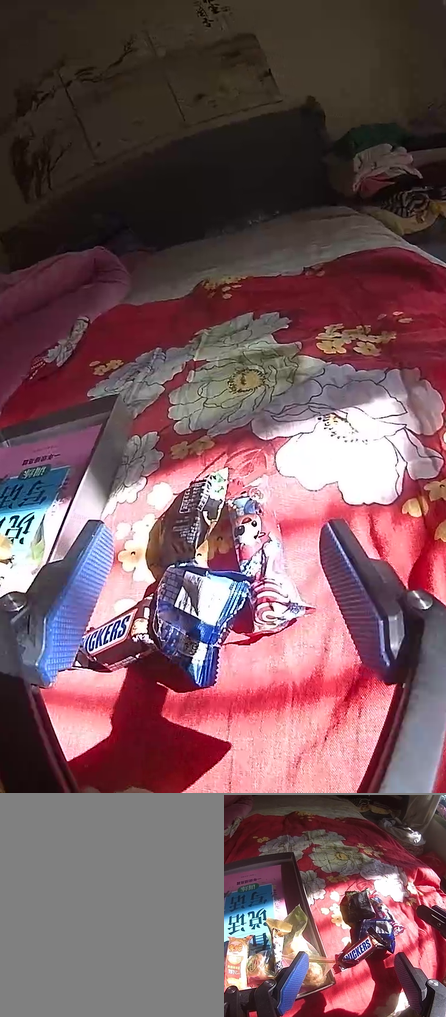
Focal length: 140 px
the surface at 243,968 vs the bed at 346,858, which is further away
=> the bed at 346,858
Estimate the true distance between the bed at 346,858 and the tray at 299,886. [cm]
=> 17.1 cm
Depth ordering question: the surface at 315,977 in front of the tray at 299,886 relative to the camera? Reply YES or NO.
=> YES
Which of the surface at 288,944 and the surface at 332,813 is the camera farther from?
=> the surface at 332,813
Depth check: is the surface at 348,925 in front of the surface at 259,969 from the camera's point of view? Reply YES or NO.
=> NO
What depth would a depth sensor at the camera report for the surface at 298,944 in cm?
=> 19.0 cm
